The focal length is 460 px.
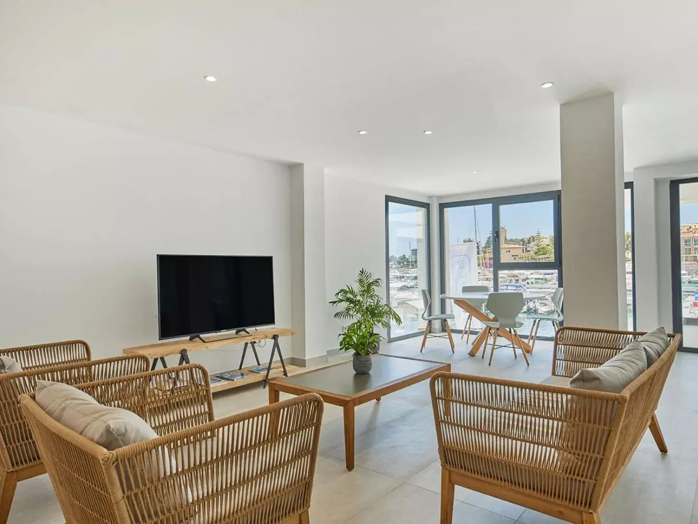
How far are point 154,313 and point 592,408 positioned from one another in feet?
12.3

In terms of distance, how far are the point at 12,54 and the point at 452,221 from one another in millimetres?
6589

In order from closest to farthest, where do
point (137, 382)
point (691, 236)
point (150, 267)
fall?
point (137, 382) → point (150, 267) → point (691, 236)

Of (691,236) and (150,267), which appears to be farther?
(691,236)

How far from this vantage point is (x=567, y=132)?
137 inches

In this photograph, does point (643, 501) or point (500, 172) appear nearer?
point (643, 501)

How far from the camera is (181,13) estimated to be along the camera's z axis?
7.30 ft

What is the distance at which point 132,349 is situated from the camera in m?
3.91

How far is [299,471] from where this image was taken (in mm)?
1540

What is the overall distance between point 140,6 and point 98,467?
2.00 meters

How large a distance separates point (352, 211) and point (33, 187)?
12.3 ft

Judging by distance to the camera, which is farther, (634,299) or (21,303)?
(634,299)

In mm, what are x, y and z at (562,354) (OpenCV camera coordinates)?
(1424, 615, 3076)

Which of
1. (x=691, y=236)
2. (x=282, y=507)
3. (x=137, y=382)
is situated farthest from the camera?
(x=691, y=236)

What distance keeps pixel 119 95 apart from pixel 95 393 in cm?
224

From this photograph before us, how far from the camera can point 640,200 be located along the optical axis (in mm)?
5852

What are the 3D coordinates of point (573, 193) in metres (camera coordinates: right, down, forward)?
(1.66, -0.50, 3.42)

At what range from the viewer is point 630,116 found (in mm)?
3876

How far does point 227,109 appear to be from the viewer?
3.57m

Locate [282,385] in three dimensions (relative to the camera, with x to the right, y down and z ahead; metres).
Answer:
(-0.44, 0.81, 3.04)

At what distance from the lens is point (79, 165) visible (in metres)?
3.81

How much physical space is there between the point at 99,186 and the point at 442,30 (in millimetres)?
3058

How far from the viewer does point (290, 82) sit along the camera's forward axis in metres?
3.07
